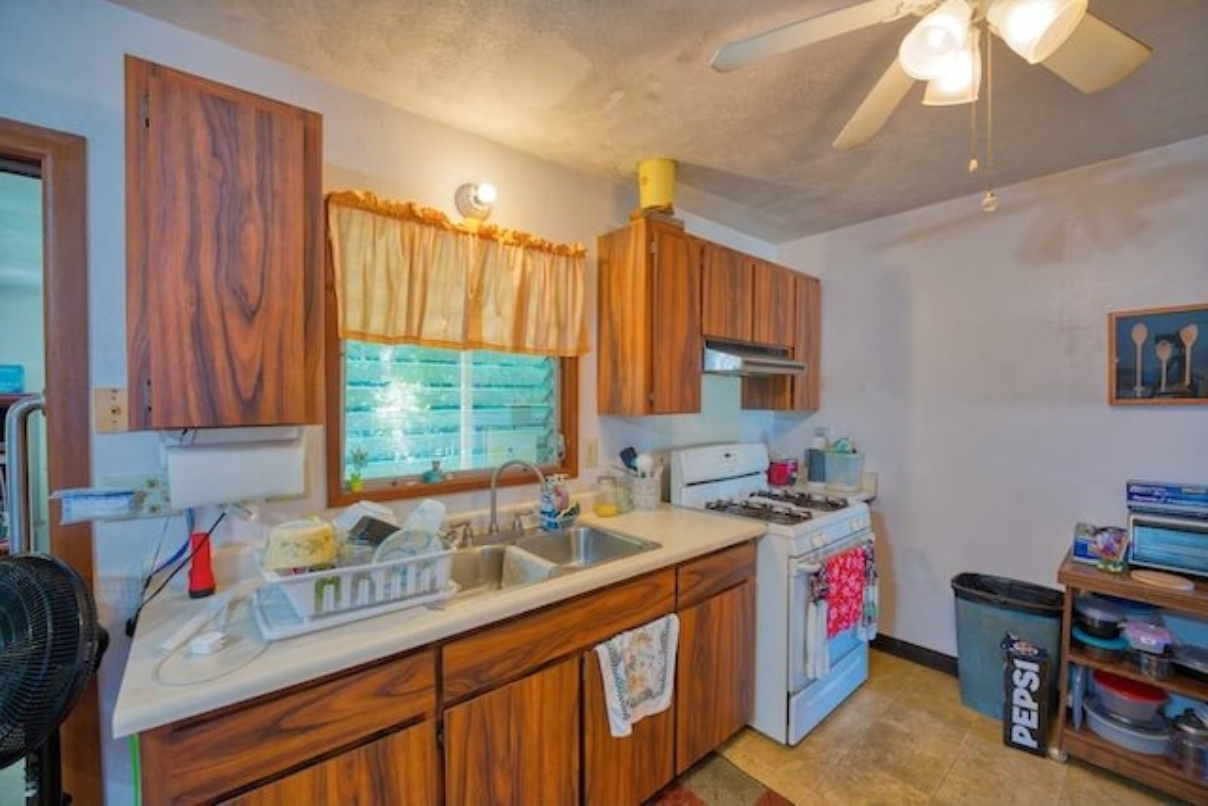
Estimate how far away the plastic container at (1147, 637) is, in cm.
182.0
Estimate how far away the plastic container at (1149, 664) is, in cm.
181.2
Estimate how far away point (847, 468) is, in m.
2.883
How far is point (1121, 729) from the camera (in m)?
1.853
